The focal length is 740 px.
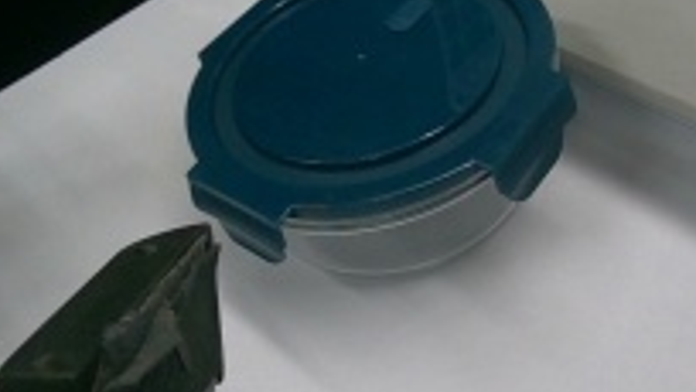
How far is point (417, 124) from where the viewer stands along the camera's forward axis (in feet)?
0.845

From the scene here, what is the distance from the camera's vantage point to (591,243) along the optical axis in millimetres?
287

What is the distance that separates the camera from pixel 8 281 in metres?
0.366

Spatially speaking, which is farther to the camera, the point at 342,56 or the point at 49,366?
the point at 342,56

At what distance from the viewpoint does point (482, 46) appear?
275 mm

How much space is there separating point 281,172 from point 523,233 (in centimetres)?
10.4

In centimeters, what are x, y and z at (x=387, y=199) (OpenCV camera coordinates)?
(1.3, 0.1, 24.4)

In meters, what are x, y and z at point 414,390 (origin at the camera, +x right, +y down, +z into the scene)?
(0.025, 0.072, 0.270)

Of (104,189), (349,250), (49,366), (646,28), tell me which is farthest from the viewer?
(104,189)

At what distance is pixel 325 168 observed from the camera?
0.850 ft

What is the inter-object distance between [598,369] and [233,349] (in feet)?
0.475

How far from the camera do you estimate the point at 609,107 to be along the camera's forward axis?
330 millimetres

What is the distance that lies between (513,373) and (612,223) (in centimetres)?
7.6

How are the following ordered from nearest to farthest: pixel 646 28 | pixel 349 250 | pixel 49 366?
pixel 49 366 < pixel 349 250 < pixel 646 28

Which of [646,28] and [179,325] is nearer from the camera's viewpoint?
[179,325]

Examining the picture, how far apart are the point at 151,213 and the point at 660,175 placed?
23.6 centimetres

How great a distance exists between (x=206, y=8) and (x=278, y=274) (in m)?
0.219

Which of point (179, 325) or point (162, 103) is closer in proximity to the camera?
point (179, 325)

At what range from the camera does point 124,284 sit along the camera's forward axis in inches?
3.35

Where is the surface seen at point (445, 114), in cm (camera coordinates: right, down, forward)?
(3.4, -2.8, 25.7)

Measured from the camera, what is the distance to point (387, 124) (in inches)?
10.30

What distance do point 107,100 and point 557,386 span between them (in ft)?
1.000

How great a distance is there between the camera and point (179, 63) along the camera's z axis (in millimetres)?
444
